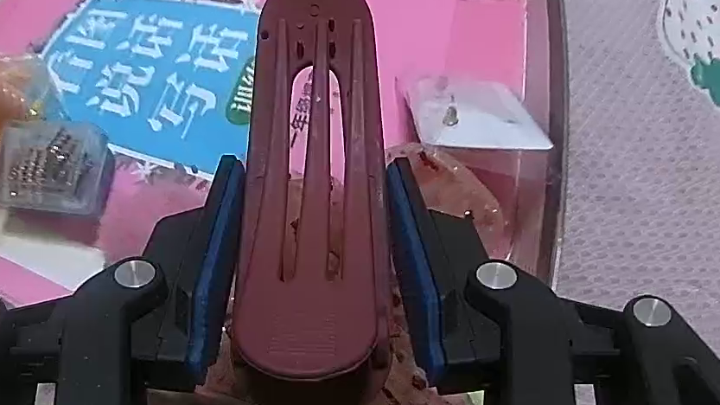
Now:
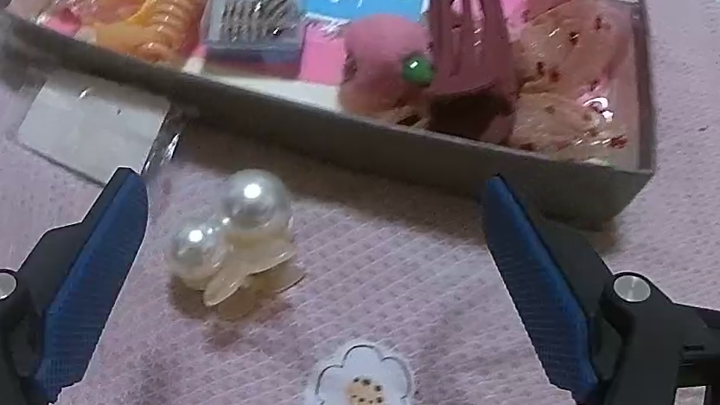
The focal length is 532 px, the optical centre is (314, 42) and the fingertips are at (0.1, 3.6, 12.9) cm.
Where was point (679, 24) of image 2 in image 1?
[634, 133]
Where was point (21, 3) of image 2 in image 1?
out of view
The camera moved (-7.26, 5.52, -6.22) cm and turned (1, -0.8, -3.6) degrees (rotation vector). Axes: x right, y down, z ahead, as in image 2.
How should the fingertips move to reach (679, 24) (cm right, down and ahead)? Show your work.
Same point in image 1: (634, 133)
Lens distortion: too large to triangulate
Estimated depth ≈ 23.7 cm
Right of the camera ≈ 19.7 cm
Down from the camera ≈ -0.9 cm
Offset = (right, down, depth) - fingertips = (19.7, -0.9, 23.7) - (0.1, 3.6, 12.9) = (19.6, -4.5, 10.8) cm
Between the fingers? no
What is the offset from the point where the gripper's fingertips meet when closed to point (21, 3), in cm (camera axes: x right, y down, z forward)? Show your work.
Same point in image 1: out of view, so can't triangulate
Estimated depth ≈ 25.8 cm
Right of the camera ≈ -16.0 cm
Down from the camera ≈ -2.1 cm
Offset = (right, down, depth) - fingertips = (-16.0, -2.1, 25.8) - (0.1, 3.6, 12.9) = (-16.1, -5.7, 12.9) cm
Between the fingers? no
